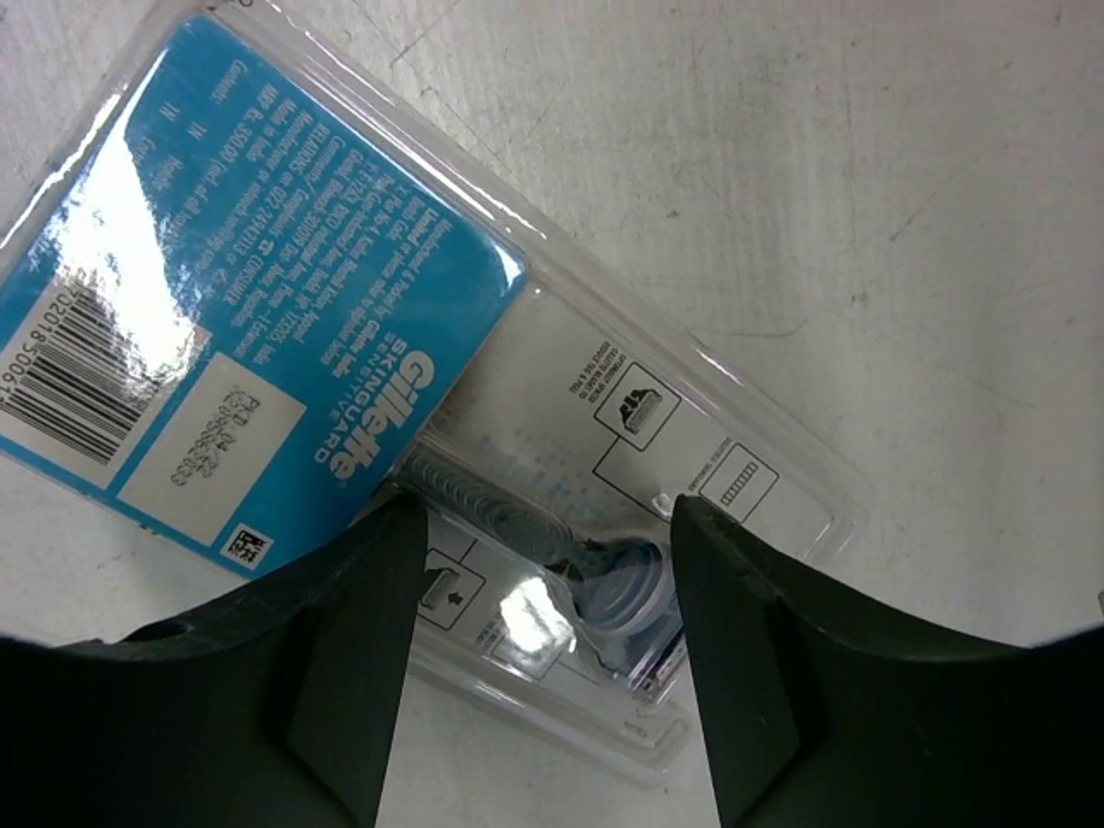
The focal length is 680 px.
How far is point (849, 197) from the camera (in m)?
0.163
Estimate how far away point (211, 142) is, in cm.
11.1
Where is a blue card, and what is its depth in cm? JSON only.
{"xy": [247, 306], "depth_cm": 11.8}
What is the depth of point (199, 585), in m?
0.149
